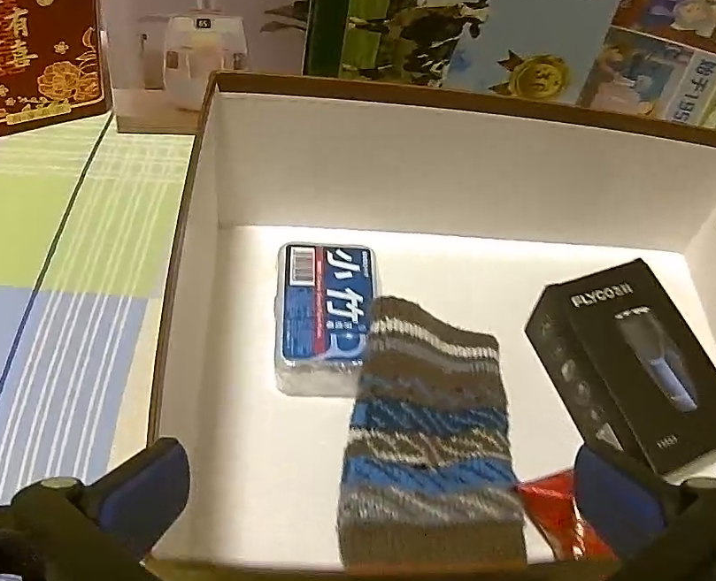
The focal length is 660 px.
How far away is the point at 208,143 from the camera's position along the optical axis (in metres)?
0.325

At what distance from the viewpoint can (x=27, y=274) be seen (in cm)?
36.8

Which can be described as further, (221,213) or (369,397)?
(221,213)

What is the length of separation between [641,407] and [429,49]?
0.856ft

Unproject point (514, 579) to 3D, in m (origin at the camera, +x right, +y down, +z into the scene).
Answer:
(0.050, 0.094, 0.196)

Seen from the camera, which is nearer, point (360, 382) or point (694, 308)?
point (360, 382)

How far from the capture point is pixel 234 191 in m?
0.387

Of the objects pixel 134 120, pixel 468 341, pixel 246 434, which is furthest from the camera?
pixel 134 120

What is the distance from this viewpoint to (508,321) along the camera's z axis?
0.396 metres

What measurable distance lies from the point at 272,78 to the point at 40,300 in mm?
186

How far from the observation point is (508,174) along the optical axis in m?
0.383

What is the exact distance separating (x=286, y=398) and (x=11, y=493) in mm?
155

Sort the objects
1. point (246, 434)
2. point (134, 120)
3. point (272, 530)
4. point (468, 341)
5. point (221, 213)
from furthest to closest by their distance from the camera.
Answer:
point (134, 120)
point (221, 213)
point (468, 341)
point (246, 434)
point (272, 530)

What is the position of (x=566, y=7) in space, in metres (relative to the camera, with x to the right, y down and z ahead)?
(0.135, -0.186, 0.390)

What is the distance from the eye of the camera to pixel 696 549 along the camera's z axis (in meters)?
0.074

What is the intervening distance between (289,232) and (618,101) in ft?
0.962

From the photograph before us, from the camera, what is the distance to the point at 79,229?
1.293 ft

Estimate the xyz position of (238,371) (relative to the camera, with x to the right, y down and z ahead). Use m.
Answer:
(-0.065, 0.044, 0.351)

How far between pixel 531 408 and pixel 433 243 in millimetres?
126

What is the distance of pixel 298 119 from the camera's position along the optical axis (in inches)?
13.65

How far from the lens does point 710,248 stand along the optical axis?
16.38 inches

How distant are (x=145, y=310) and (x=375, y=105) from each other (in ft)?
0.567
